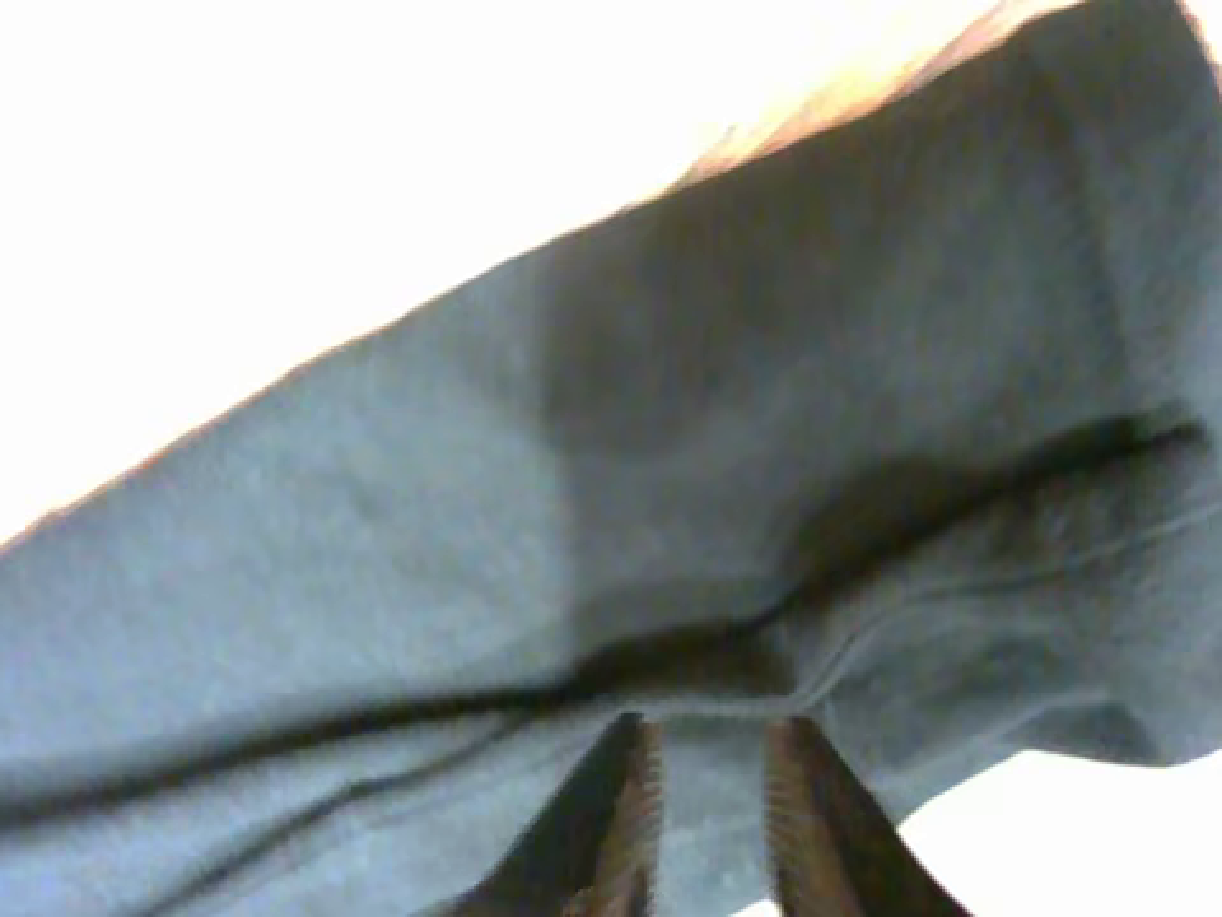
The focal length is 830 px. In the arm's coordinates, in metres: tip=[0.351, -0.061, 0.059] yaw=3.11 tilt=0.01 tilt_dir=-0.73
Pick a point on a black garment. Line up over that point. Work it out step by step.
Black garment: at (833, 454)
Spot straight below the gripper: (715, 507)
Offset right in the picture ~ 0.021 m
Offset up in the picture ~ 0.011 m
Picture right, in the arm's axes = (cos(yaw), sin(yaw)) = (cos(3.11), sin(3.11)) = (-1.000, 0.032)
Picture up, in the arm's axes = (-sin(yaw), cos(yaw)) = (-0.032, -1.000)
Move = offset right * picture right + offset up * picture up = 0.021 * (-1.000, 0.032) + 0.011 * (-0.032, -1.000) = (-0.021, -0.010) m
Target = tip + move = (0.351, -0.061) + (-0.021, -0.010) = (0.330, -0.071) m
Distance to move = sqrt((-0.021)**2 + (-0.010)**2) = 0.023 m
Lined up to begin with (within 0.02 m)? 0.023 >= 0.02, so no
